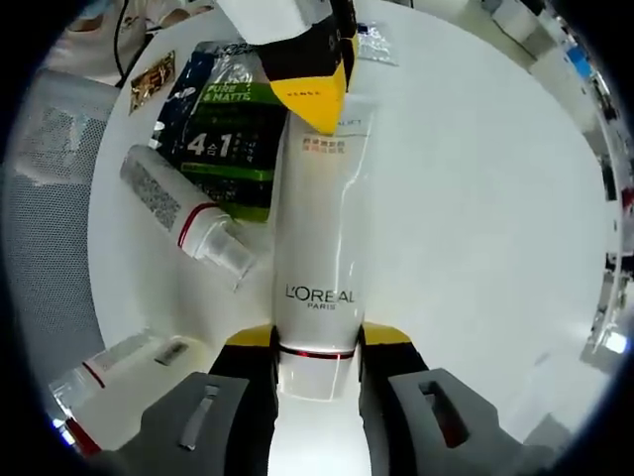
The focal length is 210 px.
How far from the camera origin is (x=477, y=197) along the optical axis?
0.389 feet

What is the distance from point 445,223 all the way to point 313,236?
0.088m

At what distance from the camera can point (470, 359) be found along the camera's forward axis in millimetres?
120

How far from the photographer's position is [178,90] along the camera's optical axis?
0.382 ft

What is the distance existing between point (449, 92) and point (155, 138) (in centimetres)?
24.3

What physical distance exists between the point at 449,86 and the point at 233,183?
187 mm

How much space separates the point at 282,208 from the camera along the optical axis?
10.7 cm

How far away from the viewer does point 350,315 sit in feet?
0.317

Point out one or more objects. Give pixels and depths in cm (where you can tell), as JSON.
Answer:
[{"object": "gold-printed packet", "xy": [151, 79]}, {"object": "white table", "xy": [475, 198], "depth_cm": 11.8}, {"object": "dark green pack", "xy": [222, 124], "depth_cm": 11.5}, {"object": "clear spray bottle", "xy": [188, 223]}]

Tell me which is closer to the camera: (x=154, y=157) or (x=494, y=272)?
(x=154, y=157)

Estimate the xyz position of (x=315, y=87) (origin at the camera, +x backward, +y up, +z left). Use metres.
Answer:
(-0.064, 0.054, 0.001)

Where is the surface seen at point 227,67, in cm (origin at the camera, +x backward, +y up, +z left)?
(-11.4, 13.1, 7.2)

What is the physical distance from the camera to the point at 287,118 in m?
0.112

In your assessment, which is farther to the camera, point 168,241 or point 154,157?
point 168,241

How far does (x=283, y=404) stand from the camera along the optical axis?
0.398 feet

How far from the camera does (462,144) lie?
0.387 ft

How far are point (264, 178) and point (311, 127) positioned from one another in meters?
0.040
